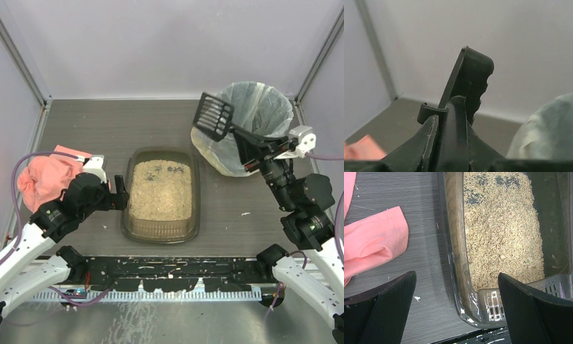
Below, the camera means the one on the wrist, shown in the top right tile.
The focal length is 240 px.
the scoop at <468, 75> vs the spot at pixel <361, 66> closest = scoop at <468, 75>
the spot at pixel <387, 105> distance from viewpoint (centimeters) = 110.3
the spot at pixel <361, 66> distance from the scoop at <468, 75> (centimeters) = 88.3
